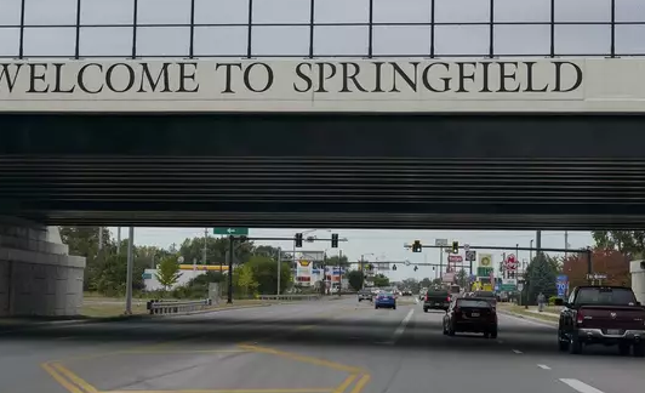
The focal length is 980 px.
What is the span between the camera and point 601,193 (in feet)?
112

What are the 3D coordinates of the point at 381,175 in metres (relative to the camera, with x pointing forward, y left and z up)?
(30.73, -1.85, 0.67)

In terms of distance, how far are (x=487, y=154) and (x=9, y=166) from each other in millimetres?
14848

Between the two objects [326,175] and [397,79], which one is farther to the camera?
[326,175]

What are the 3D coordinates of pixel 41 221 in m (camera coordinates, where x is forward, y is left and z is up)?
(49.95, 14.40, -1.27)

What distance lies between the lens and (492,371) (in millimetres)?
21476

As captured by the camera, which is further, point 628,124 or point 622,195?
point 622,195

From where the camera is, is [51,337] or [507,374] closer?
[507,374]

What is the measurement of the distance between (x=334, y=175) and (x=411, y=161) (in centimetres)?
360

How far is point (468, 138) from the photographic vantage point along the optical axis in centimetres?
2620

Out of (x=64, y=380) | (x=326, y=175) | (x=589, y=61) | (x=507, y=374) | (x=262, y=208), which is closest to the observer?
(x=64, y=380)

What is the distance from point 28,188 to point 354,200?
12.0 m

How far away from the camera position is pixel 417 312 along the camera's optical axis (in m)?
75.5

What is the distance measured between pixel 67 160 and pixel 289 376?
13.2 meters

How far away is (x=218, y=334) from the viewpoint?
36.2m

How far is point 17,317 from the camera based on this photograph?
4552 centimetres

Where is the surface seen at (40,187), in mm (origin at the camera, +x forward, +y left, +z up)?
(34903, 10101, 326)

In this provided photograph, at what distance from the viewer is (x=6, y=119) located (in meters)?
26.6

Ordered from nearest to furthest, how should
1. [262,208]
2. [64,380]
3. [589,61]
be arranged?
[64,380] < [589,61] < [262,208]

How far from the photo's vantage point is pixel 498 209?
132ft

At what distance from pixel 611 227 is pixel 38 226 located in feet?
97.5

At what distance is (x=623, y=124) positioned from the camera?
2557 cm

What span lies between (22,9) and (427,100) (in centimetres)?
1209
